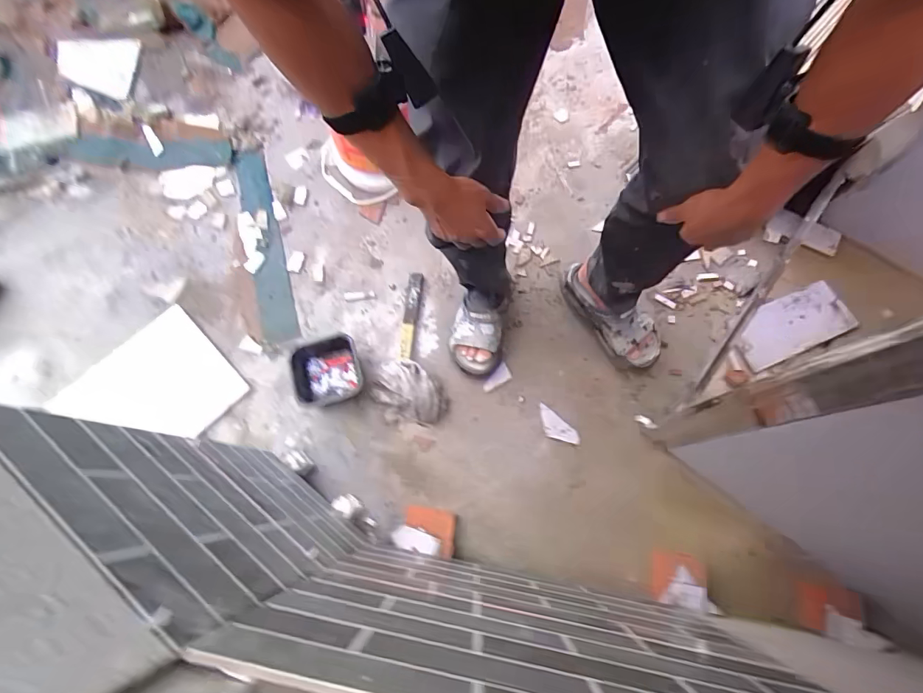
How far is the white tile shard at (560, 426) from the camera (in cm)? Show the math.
Edge pixels: (538, 407), (580, 443)
Actual size ~ 13.2 cm
Size in the image = sqrt((580 - 538)**2 + (443 - 407)**2) = 55 px
Focal length ~ 440 px
Depth = focal length * actual size / size in the image = 440 * 13.2 / 55 = 105.6 cm
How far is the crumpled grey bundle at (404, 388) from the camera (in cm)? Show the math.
Edge pixels: (377, 368), (445, 414)
Actual size ~ 20.2 cm
Size in the image = sqrt((445 - 377)**2 + (414 - 368)**2) = 82 px
Depth = focal length * actual size / size in the image = 440 * 20.2 / 82 = 108.4 cm
